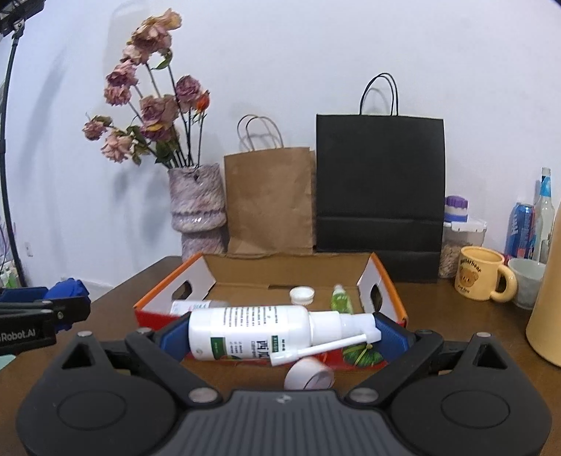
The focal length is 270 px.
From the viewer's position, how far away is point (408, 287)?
46.8 cm

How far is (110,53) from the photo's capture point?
662 millimetres

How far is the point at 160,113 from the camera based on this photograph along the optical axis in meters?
0.450

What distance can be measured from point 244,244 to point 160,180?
0.324 m

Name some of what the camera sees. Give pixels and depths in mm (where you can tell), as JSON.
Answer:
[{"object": "white spray bottle", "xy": [255, 331], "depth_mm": 108}, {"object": "yellow mug", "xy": [481, 277], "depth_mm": 378}, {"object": "box", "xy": [167, 314]}, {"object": "white roll", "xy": [308, 377], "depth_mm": 225}, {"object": "tall beige bottle", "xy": [556, 279]}]

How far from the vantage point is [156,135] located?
478 mm

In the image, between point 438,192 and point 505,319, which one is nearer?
point 505,319

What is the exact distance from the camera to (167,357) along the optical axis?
66 mm

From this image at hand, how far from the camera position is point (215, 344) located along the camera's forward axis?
0.345 feet

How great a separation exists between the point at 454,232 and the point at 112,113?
39.01 inches

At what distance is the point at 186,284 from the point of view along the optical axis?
0.431 meters

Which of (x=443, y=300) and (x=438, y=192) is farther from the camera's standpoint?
(x=438, y=192)

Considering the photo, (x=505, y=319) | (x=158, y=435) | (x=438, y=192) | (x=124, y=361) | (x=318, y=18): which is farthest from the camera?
(x=318, y=18)

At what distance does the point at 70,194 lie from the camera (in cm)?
83.1

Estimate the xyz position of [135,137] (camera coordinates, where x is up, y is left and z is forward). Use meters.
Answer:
(0.217, 0.336, 0.551)

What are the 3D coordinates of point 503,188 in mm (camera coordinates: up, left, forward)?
(111, -539, 498)

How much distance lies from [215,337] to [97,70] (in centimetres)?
105.0

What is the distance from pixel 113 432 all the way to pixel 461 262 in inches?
20.94
